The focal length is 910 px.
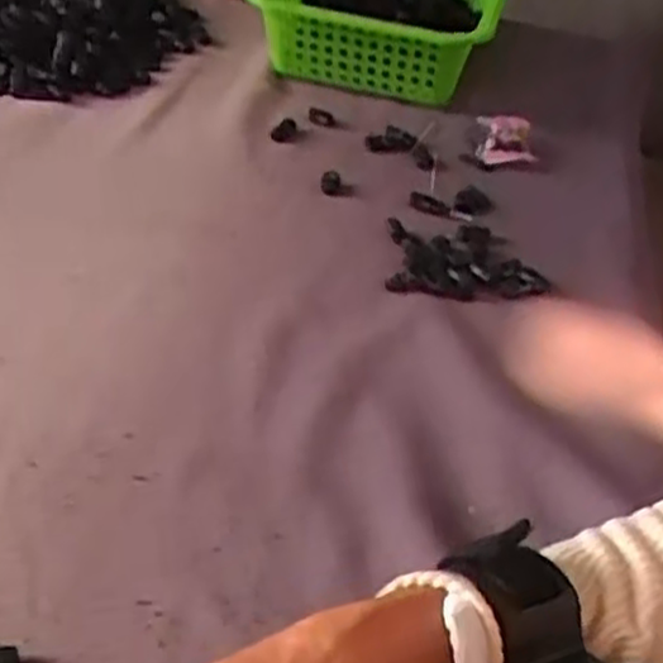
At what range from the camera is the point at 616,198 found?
74.2cm

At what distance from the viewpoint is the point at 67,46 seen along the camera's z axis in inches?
30.51

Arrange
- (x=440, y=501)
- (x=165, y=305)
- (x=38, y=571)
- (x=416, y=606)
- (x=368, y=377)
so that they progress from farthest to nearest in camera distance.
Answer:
1. (x=165, y=305)
2. (x=368, y=377)
3. (x=440, y=501)
4. (x=38, y=571)
5. (x=416, y=606)

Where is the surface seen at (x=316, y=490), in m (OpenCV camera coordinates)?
(-0.007, 0.081, 0.463)

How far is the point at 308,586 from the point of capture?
1.390ft

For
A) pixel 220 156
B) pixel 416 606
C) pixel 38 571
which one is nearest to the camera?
pixel 416 606

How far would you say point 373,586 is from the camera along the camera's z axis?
0.430m

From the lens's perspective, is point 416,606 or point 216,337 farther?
point 216,337

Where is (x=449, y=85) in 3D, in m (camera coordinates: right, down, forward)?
(0.107, -0.222, 0.817)

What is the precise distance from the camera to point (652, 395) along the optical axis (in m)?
0.563

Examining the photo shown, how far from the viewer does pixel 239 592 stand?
416mm

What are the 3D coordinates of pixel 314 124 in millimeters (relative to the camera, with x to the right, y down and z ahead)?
(-14, -176, 775)

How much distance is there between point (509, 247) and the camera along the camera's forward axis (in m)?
0.669

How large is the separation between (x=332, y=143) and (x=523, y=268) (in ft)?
0.693

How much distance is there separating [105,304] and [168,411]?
11.2 cm

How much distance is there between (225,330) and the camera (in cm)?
56.2

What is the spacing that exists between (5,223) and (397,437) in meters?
0.328

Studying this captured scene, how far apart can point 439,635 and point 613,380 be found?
1.117 ft

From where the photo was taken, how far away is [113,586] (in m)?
0.412

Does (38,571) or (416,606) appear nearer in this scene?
(416,606)

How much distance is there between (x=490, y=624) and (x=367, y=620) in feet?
0.136

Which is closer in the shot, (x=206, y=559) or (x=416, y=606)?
(x=416, y=606)

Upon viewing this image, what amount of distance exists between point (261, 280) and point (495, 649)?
0.383 metres
